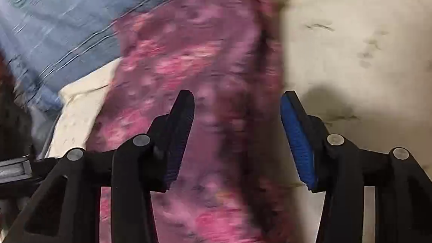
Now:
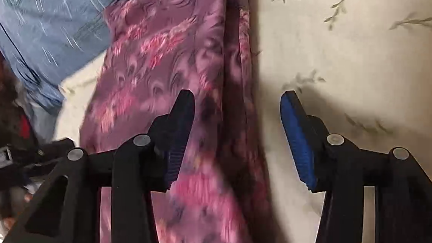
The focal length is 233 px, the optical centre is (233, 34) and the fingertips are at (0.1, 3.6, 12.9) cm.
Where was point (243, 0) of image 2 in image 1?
[272, 28]
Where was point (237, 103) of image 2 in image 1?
[264, 132]
